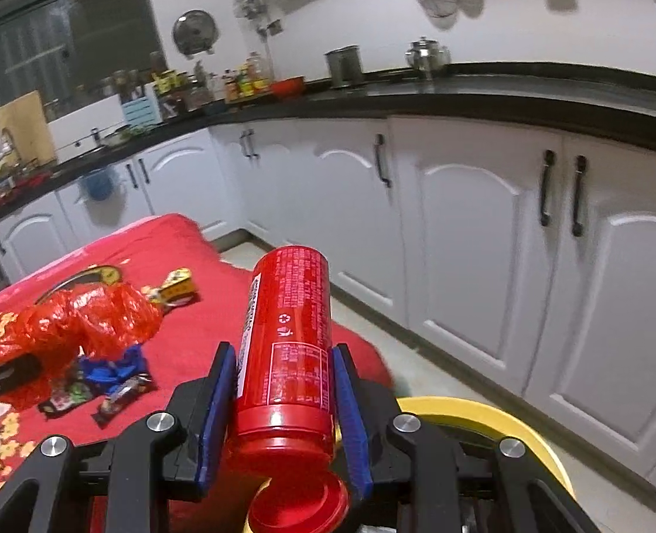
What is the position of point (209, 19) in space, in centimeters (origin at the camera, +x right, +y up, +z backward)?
(-70.8, 160.7, -182.8)

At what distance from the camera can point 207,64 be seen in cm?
196.7

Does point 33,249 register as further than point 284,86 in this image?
Yes

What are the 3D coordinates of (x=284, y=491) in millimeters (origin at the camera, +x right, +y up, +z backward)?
(-11, -66, -91)

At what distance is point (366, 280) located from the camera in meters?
1.10

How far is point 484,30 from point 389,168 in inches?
25.92

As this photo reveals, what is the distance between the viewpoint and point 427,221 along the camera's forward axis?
0.77m

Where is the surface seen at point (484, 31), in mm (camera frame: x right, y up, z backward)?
(530, 743, -895)

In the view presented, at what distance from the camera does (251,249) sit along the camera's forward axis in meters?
1.86

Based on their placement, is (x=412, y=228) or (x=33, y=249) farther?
(x=33, y=249)

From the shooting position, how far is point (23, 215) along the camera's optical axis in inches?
47.85

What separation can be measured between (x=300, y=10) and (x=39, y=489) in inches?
78.10

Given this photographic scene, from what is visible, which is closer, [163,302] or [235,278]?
[163,302]

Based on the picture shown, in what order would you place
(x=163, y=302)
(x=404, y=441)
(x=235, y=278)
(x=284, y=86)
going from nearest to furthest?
(x=404, y=441) < (x=163, y=302) < (x=235, y=278) < (x=284, y=86)

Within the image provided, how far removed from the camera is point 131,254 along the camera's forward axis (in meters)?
0.60

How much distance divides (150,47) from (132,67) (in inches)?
6.98

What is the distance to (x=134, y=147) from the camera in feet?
4.80

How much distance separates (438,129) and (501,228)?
0.717ft

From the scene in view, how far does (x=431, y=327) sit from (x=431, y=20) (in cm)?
103.0

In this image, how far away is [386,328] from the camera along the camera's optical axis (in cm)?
117.0

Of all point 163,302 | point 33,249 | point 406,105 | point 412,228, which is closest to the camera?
point 163,302

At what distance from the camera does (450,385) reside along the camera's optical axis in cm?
92.0

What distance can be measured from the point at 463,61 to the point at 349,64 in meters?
0.42
